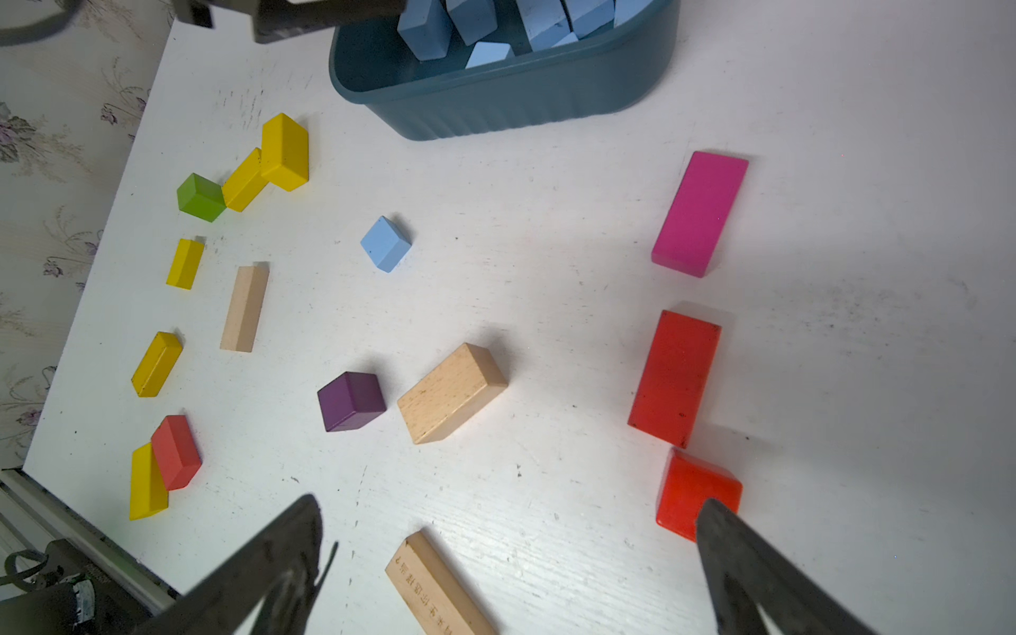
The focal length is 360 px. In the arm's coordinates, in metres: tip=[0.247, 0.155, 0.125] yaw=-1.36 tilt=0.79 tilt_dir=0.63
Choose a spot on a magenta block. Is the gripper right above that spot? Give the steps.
Magenta block: at (714, 175)
Spot straight below the gripper: (591, 461)
Offset right in the picture: about 0.075 m
Offset up in the picture: about 0.141 m
Picture right, in the arm's axes = (cos(yaw), sin(yaw)) = (cos(-1.36), sin(-1.36)) = (0.209, -0.978)
Picture up, in the arm's axes = (-sin(yaw), cos(yaw)) = (0.978, 0.209)
Move = offset right * picture right + offset up * picture up = 0.075 * (0.209, -0.978) + 0.141 * (0.978, 0.209) = (0.154, -0.044) m
Goal = tip + move = (0.247, 0.155) + (0.154, -0.044) = (0.401, 0.111) m
Distance to move = sqrt(0.154^2 + (-0.044)^2) = 0.160 m
Lined up (within 0.02 m)? 0.160 >= 0.02, so no
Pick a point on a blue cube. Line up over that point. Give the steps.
Blue cube: at (386, 245)
Spot straight below the gripper: (591, 461)
Offset right in the picture: about -0.145 m
Offset up in the picture: about 0.138 m
Picture right, in the arm's axes = (cos(yaw), sin(yaw)) = (cos(-1.36), sin(-1.36)) = (0.209, -0.978)
Picture up, in the arm's axes = (-sin(yaw), cos(yaw)) = (0.978, 0.209)
Move = offset right * picture right + offset up * picture up = -0.145 * (0.209, -0.978) + 0.138 * (0.978, 0.209) = (0.105, 0.171) m
Goal = tip + move = (0.247, 0.155) + (0.105, 0.171) = (0.352, 0.326) m
Distance to move = sqrt(0.105^2 + 0.171^2) = 0.201 m
Lined up to begin with (within 0.02 m)? 0.201 >= 0.02, so no
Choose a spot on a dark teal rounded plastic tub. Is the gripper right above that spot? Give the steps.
Dark teal rounded plastic tub: at (435, 100)
Spot straight below the gripper: (591, 461)
Offset right in the picture: about -0.084 m
Offset up in the picture: about 0.212 m
Picture right, in the arm's axes = (cos(yaw), sin(yaw)) = (cos(-1.36), sin(-1.36)) = (0.209, -0.978)
Picture up, in the arm's axes = (-sin(yaw), cos(yaw)) = (0.978, 0.209)
Move = offset right * picture right + offset up * picture up = -0.084 * (0.209, -0.978) + 0.212 * (0.978, 0.209) = (0.190, 0.126) m
Goal = tip + move = (0.247, 0.155) + (0.190, 0.126) = (0.437, 0.281) m
Distance to move = sqrt(0.190^2 + 0.126^2) = 0.228 m
Lined up (within 0.02 m)? 0.228 >= 0.02, so no
